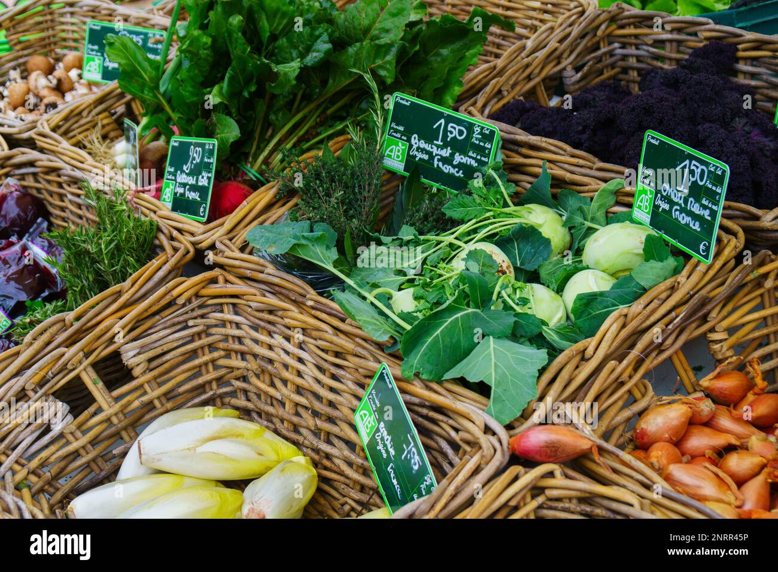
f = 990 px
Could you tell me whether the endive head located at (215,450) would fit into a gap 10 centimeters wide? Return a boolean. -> true
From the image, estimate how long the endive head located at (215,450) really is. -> 14.8 centimeters
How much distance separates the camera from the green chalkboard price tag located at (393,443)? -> 81.7 centimeters
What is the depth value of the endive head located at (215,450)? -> 89.6 centimeters
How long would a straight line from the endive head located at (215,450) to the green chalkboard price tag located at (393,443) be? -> 18.0 centimeters
